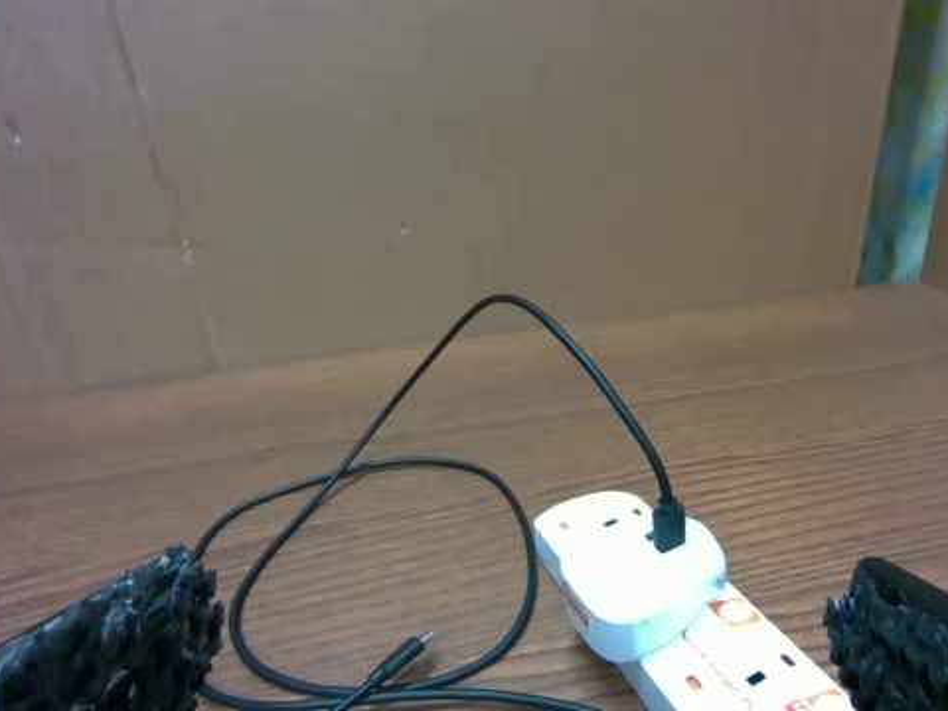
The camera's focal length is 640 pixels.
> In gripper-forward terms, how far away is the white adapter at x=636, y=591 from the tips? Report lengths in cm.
12.3 centimetres
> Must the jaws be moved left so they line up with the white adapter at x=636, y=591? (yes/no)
No
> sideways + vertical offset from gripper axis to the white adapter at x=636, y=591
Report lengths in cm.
3.9 centimetres to the right, then 12.3 centimetres down
